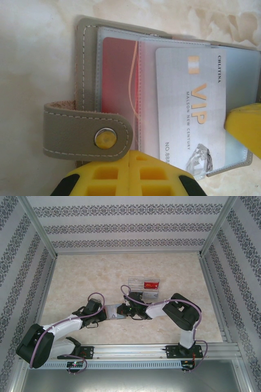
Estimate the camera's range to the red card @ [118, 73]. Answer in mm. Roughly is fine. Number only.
87

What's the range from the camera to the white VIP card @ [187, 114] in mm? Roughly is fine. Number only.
104

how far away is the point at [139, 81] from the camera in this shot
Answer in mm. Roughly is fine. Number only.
91

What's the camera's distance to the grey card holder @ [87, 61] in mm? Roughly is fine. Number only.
85

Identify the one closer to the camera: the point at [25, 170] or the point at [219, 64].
point at [25, 170]

